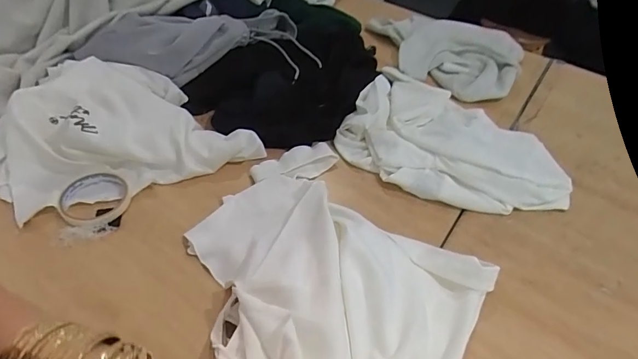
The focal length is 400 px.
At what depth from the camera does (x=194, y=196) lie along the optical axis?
574 millimetres

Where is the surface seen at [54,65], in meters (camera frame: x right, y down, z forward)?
(-0.458, -0.197, 0.686)

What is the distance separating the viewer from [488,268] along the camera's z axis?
0.476 meters

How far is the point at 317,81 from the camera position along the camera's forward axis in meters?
0.732

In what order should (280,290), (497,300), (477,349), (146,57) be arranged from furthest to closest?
(146,57), (497,300), (477,349), (280,290)

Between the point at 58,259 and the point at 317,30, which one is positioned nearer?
the point at 58,259

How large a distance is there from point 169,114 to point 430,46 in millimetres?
602

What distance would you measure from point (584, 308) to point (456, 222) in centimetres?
18.6

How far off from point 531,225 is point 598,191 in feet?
0.600

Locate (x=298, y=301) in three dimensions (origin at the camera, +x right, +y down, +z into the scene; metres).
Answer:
(-0.020, 0.120, 0.390)

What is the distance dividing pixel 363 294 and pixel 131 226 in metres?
0.321

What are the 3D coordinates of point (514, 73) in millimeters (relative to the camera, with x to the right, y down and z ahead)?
(435, -237, 883)

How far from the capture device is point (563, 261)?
1.798 feet

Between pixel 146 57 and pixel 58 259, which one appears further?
pixel 146 57

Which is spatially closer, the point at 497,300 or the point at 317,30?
the point at 497,300

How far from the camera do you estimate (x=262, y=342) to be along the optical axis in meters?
0.370

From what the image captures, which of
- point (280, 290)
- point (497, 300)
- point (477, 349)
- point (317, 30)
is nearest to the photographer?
point (280, 290)

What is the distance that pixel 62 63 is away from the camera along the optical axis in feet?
2.239

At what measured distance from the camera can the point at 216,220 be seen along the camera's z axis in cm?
52.7

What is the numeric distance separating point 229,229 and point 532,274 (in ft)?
1.337

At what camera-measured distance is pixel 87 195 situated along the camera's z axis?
553 millimetres

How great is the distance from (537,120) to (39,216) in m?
0.874

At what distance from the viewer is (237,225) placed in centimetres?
52.2
